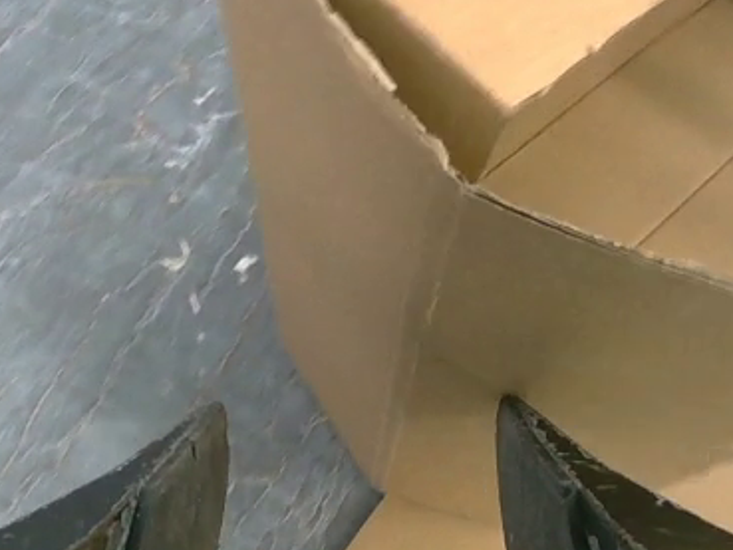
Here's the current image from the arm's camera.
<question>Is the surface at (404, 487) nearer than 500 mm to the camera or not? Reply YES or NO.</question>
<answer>YES</answer>
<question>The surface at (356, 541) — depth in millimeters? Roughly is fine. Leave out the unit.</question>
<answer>242</answer>
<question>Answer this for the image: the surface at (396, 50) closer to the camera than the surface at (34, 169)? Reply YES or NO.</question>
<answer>YES</answer>
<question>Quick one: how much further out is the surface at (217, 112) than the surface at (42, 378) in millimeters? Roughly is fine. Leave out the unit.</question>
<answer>53</answer>
